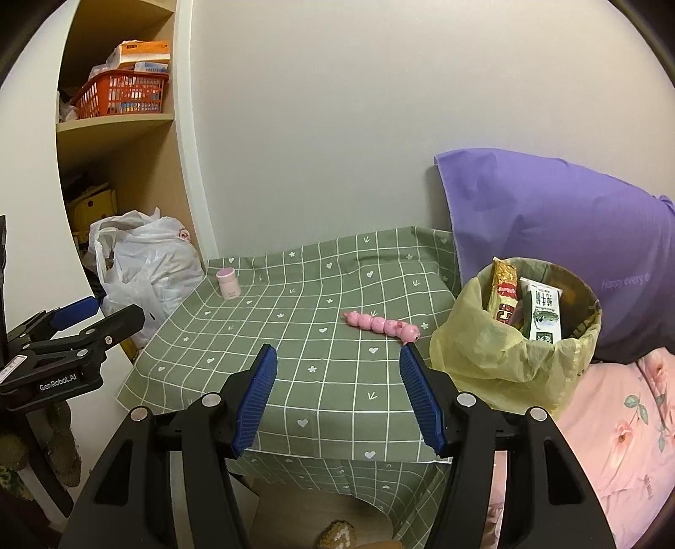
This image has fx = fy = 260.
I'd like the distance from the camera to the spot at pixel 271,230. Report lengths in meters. 0.642 meters
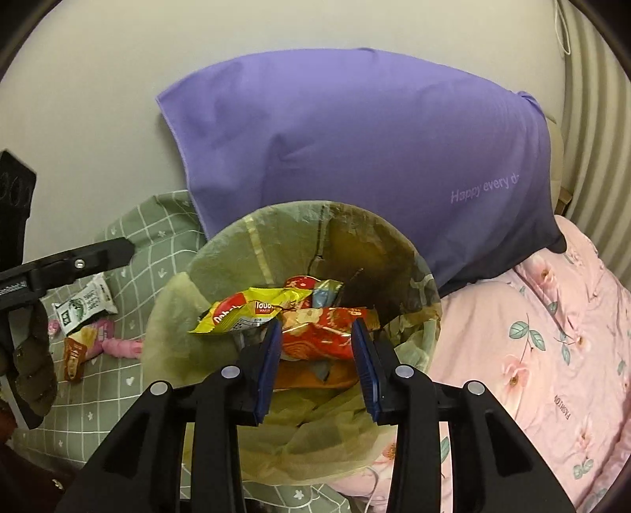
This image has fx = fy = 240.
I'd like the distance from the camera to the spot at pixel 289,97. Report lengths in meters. 0.259 meters
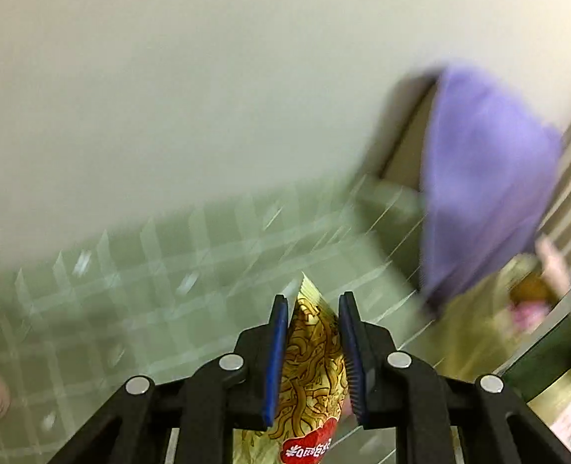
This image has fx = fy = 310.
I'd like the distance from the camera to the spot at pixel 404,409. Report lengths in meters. 0.062 meters
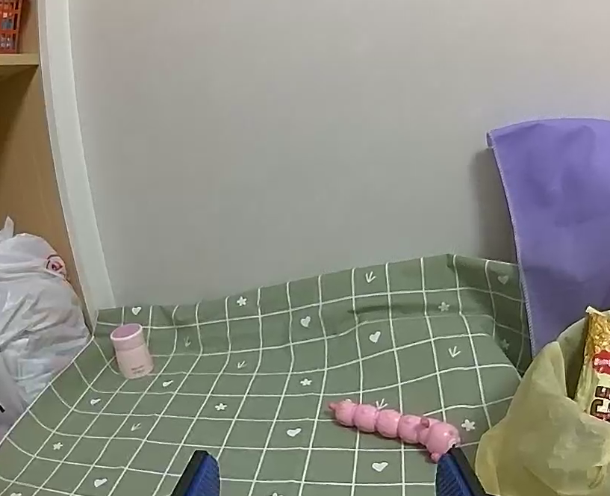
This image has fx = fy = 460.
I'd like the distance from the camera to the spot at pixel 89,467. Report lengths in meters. 0.426 meters
